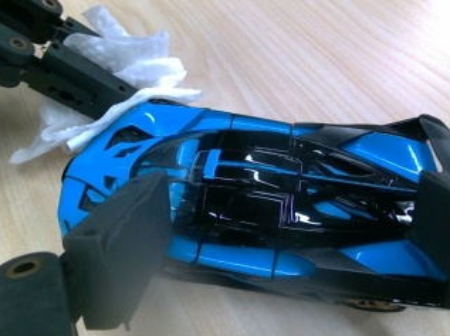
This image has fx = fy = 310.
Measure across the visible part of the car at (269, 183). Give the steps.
Physical size: about 6.3 cm
Edge pixels: (264, 289), (273, 120)
Size in the image = sqrt((273 - 264)^2 + (289 - 120)^2) = 169 px
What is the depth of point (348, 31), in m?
0.199
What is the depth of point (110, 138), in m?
0.125
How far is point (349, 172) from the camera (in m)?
0.105
